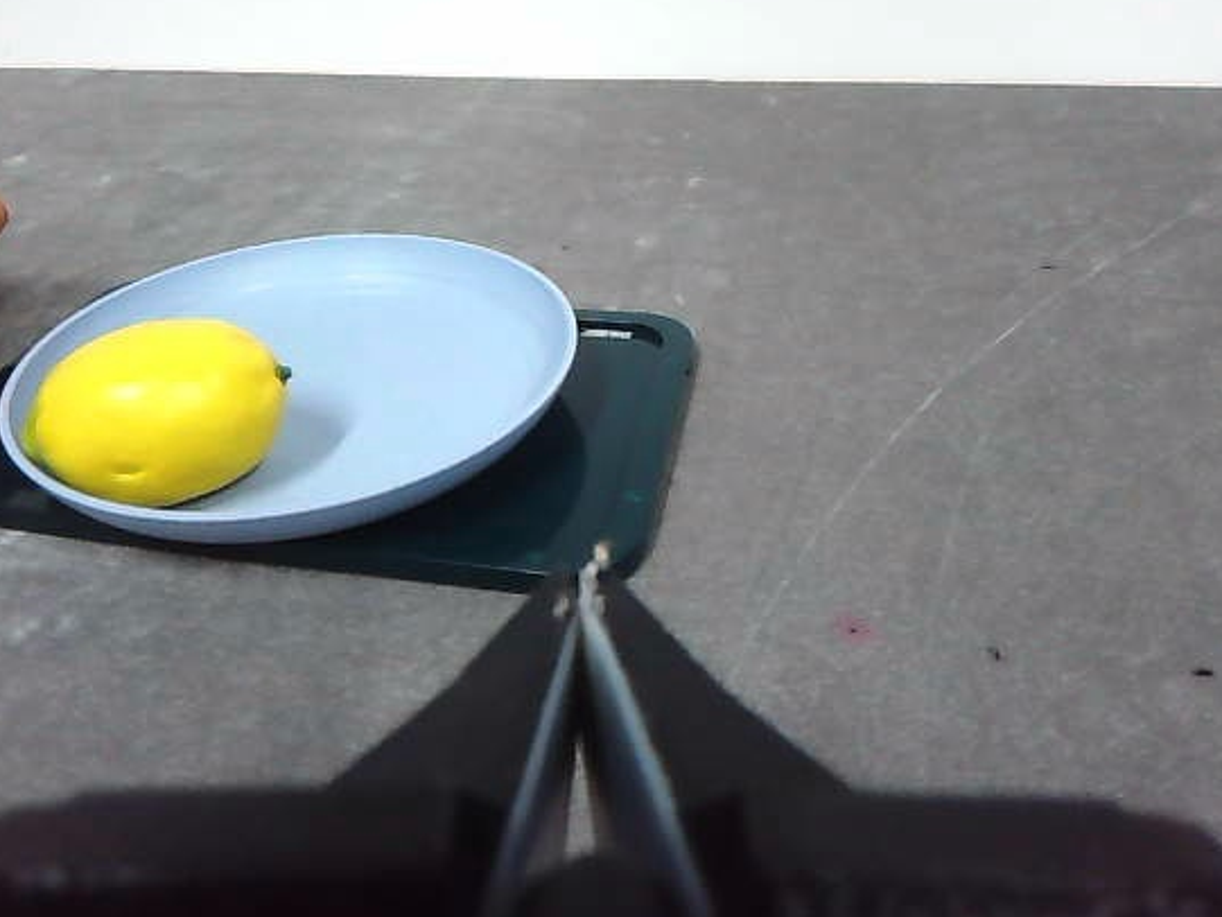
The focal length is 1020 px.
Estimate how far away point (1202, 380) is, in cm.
38.4
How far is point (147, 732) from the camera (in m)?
0.27
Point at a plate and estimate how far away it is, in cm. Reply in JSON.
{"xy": [434, 344], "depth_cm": 40.0}
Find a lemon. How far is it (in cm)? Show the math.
Pixel: (159, 412)
Edges: (152, 321), (152, 507)
Apparent span = 507 - 321 = 186 px
Real span ≈ 5.8 cm
Depth = focal length * real span / apparent span = 1020 * 5.8 / 186 = 31.8 cm
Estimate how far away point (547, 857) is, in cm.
9.8
